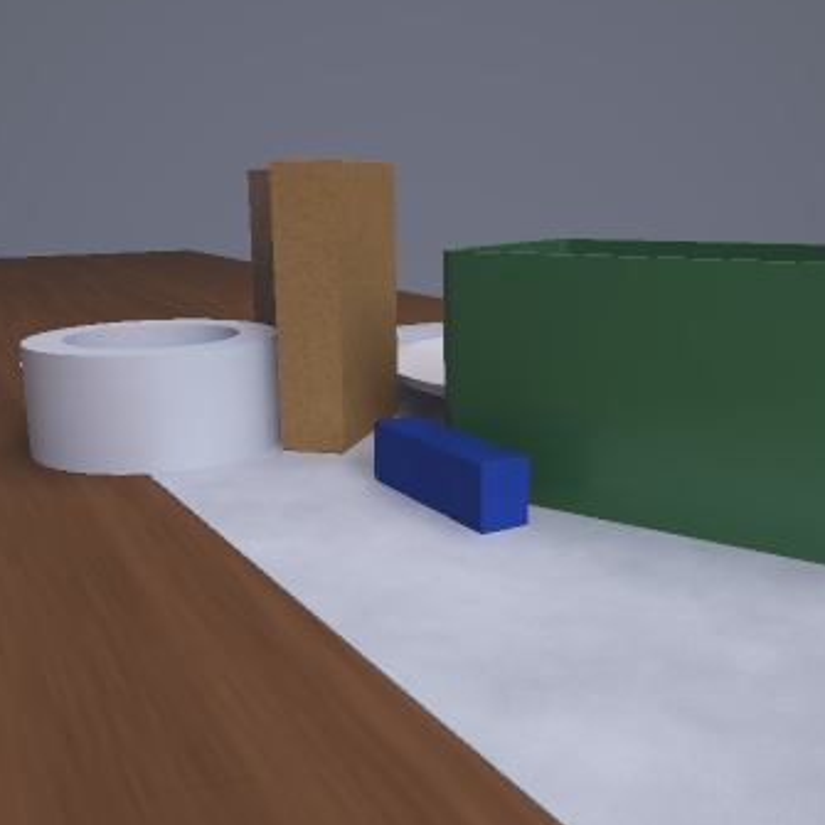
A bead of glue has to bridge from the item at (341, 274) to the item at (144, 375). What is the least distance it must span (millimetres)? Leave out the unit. 6
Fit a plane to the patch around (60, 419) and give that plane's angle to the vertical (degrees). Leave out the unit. 0
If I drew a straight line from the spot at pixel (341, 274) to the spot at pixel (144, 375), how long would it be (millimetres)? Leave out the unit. 89
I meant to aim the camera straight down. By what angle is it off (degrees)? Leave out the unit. 77
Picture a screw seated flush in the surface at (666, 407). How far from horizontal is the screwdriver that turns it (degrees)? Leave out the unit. 0
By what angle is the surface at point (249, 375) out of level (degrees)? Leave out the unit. 90
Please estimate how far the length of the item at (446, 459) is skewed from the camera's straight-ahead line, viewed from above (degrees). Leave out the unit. 30
